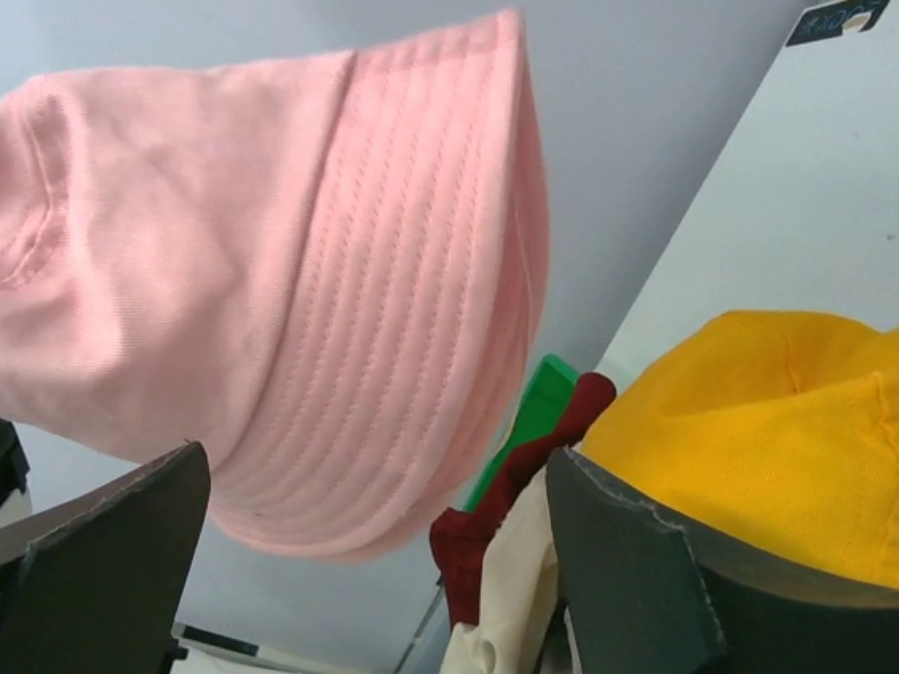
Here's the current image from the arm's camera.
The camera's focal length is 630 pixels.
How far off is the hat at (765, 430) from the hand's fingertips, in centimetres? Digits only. 11.4
